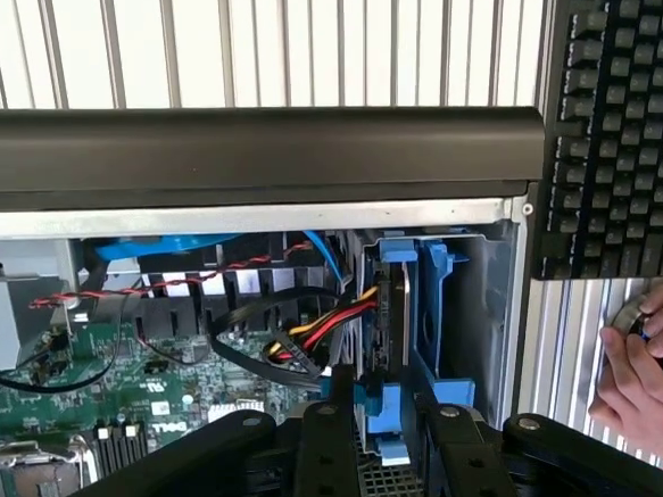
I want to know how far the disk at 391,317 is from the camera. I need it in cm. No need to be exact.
Its depth is about 22 centimetres.
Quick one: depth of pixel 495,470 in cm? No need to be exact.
About 8 centimetres.
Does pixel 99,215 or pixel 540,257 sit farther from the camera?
Pixel 540,257, it's more distant.
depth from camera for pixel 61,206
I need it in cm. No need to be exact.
18 centimetres or so.
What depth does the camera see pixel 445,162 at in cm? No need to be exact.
Its depth is about 18 centimetres.
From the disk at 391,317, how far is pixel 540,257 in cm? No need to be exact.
Roughly 20 centimetres in a straight line.
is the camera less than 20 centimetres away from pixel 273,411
No.
